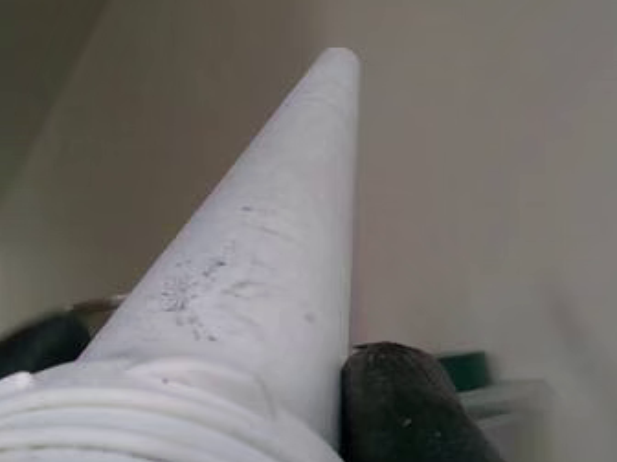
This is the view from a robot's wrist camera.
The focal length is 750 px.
What's the distance from my viewpoint to the surface at (186, 286)? Roughly is fine. Tell me briefly. -> Roughly 3 inches.
Estimate, in the real 3D scene, the distance from the surface at (199, 455) to the surface at (507, 81). Roughly is fine. Tell me briefly. -> Looks like 35 inches.
Looking at this photo, is the surface at (507, 81) farther from the camera than the surface at (63, 382)? -> Yes.
How far is the surface at (76, 374) located from the surface at (283, 382)? Roughly is fine. Answer in a sentence. -> My estimate is 1 inch.
How far is the surface at (76, 374) from me, looking through this camera? Roughly is fine. Tell me briefly. -> Estimated at 3 inches.
Distance of the surface at (351, 382) relative to the surface at (186, 286)? Roughly is fine. Tell me briefly. -> Looks like 1 inch.
Depth of the surface at (199, 455) from the viewer? Roughly is fine. Answer in a sentence. -> It's about 3 inches away.
